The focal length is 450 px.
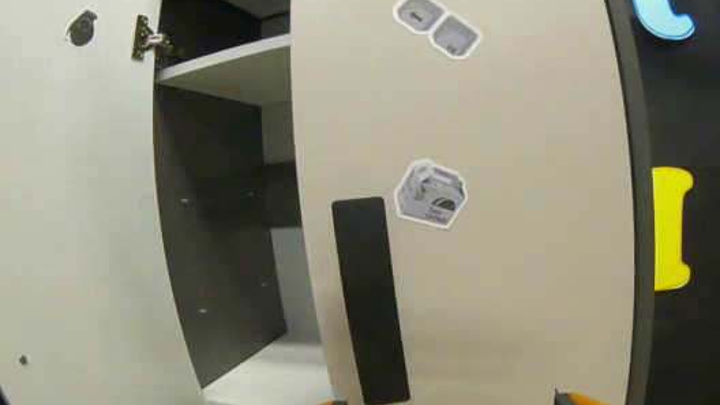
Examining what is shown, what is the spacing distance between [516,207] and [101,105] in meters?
0.40

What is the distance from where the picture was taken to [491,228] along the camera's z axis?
0.32m

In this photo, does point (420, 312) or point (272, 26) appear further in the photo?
point (272, 26)

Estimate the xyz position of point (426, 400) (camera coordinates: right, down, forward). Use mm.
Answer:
(50, 192, 334)

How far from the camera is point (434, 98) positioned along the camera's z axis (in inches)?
12.49

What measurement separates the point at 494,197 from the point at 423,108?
93mm

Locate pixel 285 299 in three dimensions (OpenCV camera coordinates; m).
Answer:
(-0.138, 0.194, 0.758)

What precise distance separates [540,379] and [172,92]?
1.767 feet

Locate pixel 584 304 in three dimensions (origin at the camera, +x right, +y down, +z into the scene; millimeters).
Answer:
(176, 94, 305)

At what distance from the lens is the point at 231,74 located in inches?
19.63

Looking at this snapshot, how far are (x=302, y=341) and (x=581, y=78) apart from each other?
609 millimetres

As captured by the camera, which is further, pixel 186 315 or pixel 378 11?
pixel 186 315

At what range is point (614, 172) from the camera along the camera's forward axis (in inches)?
11.63

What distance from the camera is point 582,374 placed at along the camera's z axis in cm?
30.7

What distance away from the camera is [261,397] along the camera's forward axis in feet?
1.60

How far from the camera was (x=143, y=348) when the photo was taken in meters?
0.41

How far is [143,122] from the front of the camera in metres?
0.44

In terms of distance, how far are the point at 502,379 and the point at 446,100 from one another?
0.859 feet

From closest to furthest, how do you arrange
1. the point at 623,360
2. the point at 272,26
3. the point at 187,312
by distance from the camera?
the point at 623,360 → the point at 187,312 → the point at 272,26

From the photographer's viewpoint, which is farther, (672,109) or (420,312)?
(672,109)

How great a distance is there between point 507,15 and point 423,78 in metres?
0.09

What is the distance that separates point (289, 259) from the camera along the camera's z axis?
29.70 inches

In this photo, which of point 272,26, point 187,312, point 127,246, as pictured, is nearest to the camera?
point 127,246
